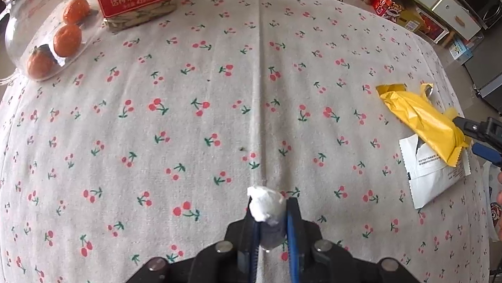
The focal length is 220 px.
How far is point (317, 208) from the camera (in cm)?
16.9
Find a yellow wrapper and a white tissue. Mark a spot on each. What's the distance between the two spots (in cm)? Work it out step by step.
Yellow wrapper: at (432, 125), depth ≈ 18.0 cm
White tissue: at (266, 204), depth ≈ 10.2 cm
Difference in the image plane ≈ 17.5 cm
Depth difference = 18.0 - 10.2 = 7.8 cm
Distance = √(difference in the image plane² + depth difference²) = √(17.5² + 7.8²) = 19.2 cm
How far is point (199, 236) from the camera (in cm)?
13.6
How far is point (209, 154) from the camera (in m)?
0.158
